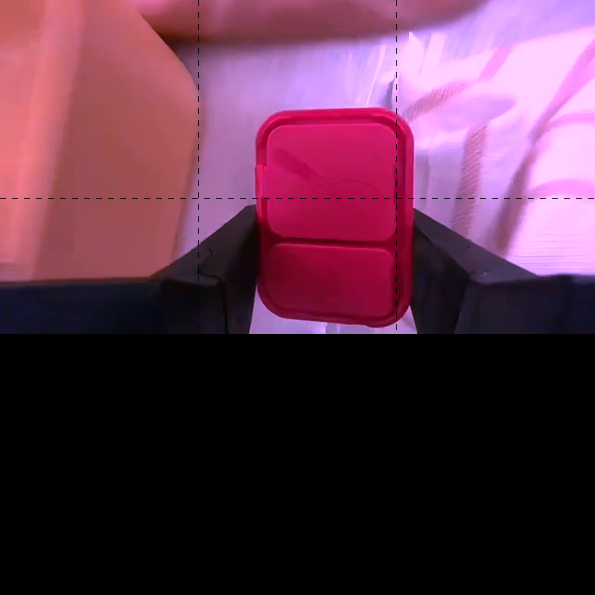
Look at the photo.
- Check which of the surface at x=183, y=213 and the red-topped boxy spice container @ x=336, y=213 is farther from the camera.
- Of the surface at x=183, y=213 and the red-topped boxy spice container @ x=336, y=213, the one with the larger depth is the surface at x=183, y=213.
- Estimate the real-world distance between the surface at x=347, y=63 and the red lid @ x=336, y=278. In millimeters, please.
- Measured in 3D, the distance from the surface at x=347, y=63 to the red lid @ x=336, y=278 is 135mm.
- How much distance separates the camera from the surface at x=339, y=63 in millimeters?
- The surface at x=339, y=63 has a depth from the camera of 181mm.
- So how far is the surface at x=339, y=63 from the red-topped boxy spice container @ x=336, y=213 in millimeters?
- From the surface at x=339, y=63 to the red-topped boxy spice container @ x=336, y=213 it is 124mm.
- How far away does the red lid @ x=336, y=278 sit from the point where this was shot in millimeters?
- The camera sees the red lid @ x=336, y=278 at a depth of 86mm.
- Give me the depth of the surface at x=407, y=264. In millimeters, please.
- The surface at x=407, y=264 appears at a camera distance of 85mm.
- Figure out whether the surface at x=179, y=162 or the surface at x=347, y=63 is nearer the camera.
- In this photo, of the surface at x=347, y=63 and the surface at x=179, y=162, the one closer to the camera is the surface at x=179, y=162.
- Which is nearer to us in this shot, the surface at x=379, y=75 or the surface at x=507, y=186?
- Between the surface at x=379, y=75 and the surface at x=507, y=186, the one that comes first in depth is the surface at x=507, y=186.
